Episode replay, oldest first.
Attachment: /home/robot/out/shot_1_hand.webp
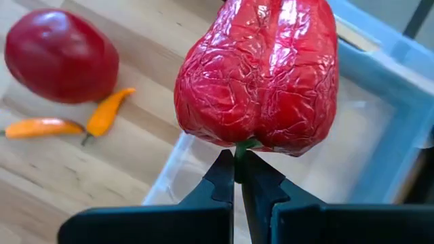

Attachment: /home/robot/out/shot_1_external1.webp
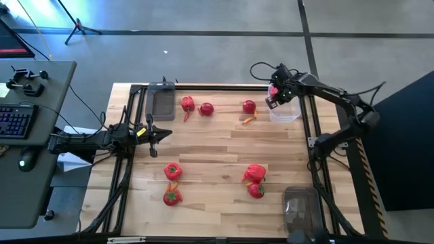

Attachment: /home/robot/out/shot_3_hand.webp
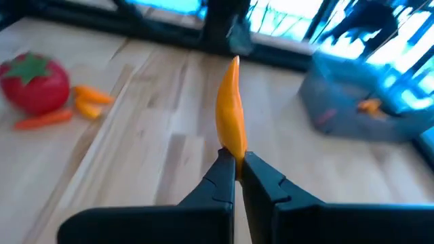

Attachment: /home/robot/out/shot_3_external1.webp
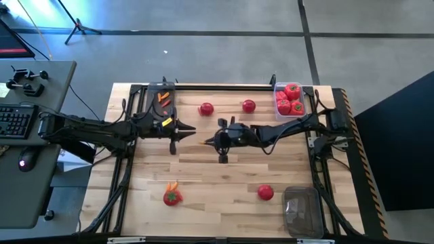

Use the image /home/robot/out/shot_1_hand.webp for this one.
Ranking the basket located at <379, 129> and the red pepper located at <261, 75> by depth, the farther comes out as the basket.
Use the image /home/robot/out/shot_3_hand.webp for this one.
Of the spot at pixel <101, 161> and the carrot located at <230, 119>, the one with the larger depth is the spot at pixel <101, 161>.
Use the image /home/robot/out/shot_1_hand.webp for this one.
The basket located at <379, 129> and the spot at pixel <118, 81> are 25.7 centimetres apart.
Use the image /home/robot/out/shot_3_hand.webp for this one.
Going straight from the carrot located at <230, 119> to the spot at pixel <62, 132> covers 24.7 centimetres.
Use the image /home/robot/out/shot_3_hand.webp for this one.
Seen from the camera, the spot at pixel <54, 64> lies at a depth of 25.3 centimetres.
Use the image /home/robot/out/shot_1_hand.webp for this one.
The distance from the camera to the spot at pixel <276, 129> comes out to 8.5 centimetres.
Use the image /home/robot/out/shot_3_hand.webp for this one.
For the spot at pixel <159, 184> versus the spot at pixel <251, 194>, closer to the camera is the spot at pixel <251, 194>.
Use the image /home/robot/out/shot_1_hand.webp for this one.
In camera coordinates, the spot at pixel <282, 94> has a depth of 8.4 centimetres.
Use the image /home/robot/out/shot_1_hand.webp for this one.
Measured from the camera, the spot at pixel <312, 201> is 6.0 centimetres away.
